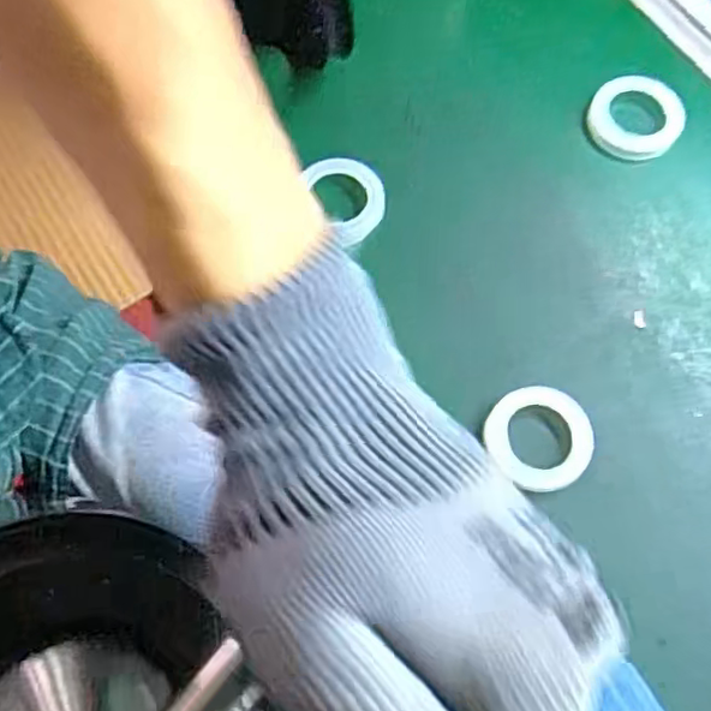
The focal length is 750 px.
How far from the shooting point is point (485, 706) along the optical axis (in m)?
0.142

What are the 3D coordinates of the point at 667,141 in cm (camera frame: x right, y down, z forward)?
(20.1, -13.8, 48.7)

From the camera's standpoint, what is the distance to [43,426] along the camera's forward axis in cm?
33.9

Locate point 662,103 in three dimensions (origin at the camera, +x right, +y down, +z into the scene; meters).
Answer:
(0.199, -0.163, 0.490)

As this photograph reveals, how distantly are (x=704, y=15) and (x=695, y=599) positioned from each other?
1.346ft

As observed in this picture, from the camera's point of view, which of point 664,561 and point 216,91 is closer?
point 216,91

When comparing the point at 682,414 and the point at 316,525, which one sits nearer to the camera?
the point at 316,525

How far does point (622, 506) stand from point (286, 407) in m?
0.314

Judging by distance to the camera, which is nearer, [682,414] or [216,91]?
[216,91]

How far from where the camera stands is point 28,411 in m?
0.341

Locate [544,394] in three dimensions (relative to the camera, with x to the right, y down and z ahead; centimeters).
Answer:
(10.7, 2.2, 42.8)

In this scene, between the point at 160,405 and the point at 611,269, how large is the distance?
283 mm

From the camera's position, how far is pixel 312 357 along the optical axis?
0.170 meters

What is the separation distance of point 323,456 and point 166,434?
0.635ft

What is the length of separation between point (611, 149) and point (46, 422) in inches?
14.95

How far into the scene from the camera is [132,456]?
0.333 m

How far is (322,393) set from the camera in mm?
169

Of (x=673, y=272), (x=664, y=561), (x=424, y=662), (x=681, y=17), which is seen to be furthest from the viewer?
(x=681, y=17)

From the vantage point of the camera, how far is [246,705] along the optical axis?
0.180 m

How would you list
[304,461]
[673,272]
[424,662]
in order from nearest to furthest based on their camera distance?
[424,662], [304,461], [673,272]

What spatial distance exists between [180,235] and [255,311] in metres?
0.023

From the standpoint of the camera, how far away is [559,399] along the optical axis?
16.81 inches

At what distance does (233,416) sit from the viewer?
6.68 inches
